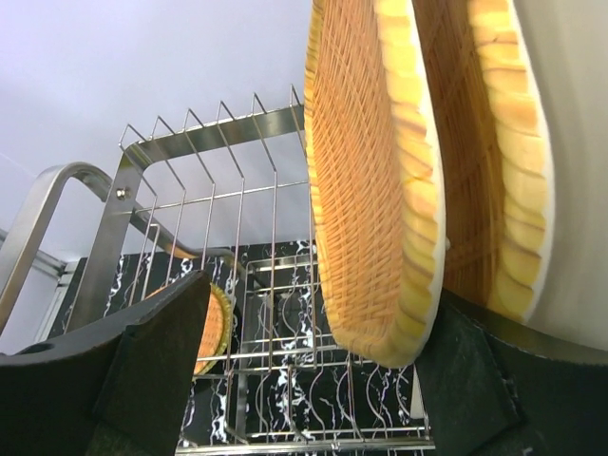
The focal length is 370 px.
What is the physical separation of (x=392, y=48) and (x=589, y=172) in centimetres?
5.6

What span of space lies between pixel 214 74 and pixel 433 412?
1.236 ft

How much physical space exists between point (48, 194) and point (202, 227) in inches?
16.03

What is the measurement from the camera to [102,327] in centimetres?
9.0

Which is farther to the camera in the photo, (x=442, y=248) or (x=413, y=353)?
(x=413, y=353)

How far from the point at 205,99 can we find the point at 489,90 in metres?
0.38

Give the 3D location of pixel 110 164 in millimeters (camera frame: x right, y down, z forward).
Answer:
(-279, -95, 523)

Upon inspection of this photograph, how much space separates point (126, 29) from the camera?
34.9 centimetres

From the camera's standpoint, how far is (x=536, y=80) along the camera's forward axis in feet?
0.30

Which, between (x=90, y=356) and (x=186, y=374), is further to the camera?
(x=186, y=374)

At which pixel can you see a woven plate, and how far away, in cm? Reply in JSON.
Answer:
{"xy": [370, 190], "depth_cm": 18.5}

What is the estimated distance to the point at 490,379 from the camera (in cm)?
7.5

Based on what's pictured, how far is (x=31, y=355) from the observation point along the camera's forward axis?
6.9 centimetres

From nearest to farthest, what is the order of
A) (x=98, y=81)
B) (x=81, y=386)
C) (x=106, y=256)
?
(x=81, y=386)
(x=106, y=256)
(x=98, y=81)

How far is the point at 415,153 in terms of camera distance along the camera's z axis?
0.09 m

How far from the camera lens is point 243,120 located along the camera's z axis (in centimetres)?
31.3

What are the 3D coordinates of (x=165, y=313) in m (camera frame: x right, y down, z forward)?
(-0.040, 0.023, 0.106)

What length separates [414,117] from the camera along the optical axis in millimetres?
92
